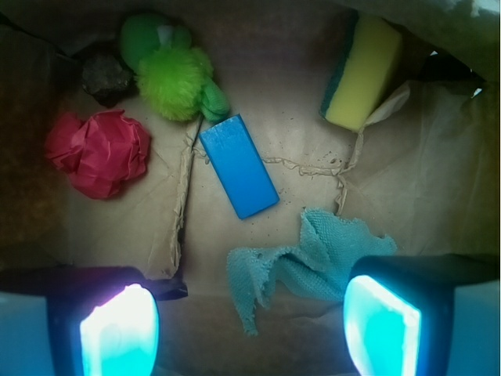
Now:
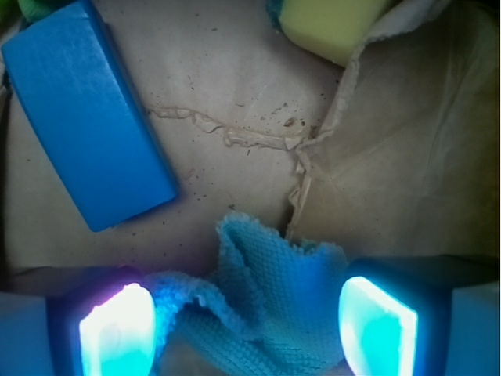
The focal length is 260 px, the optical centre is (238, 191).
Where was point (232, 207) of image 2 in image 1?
[304, 207]
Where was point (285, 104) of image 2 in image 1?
[330, 152]
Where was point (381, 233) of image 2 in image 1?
[394, 220]
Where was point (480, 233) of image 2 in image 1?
[454, 216]
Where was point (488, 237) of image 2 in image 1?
[460, 218]
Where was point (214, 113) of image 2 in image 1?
[293, 159]
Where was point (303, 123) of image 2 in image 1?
[340, 161]
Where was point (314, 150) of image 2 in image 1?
[347, 175]
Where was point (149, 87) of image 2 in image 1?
[260, 148]
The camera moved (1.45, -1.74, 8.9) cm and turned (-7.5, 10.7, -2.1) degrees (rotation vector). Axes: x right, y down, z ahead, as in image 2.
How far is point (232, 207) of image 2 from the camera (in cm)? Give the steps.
Same point in image 1: (304, 207)
Lens distortion: small
Without the rotation = (304, 207) rotated by (7.5, -10.7, 2.1) degrees = (254, 174)
Shift in y = 174 - 207 = -33 px
Pixels from centre = 174 - 191 = -17 px
Depth = (focal length × move down - pixels from centre × move ahead) / shift = (260 × (-1.74) - (-17) × 8.9) / (-33) = (-452.4 - (-151.3)) / (-33) = -301.1 / (-33) = 9.1 cm
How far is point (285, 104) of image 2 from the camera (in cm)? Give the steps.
Same point in image 1: (330, 152)
Lens distortion: small
Without the rotation = (330, 152) rotated by (7.5, -10.7, 2.1) degrees = (282, 121)
Shift in y = 121 - 104 = 17 px
Pixels from centre = 121 - 191 = -70 px
Depth = (focal length × move down - pixels from centre × move ahead) / shift = (260 × (-1.74) - (-70) × 8.9) / 17 = (-452.4 - (-623)) / 17 = 170.6 / 17 = 10.0 cm
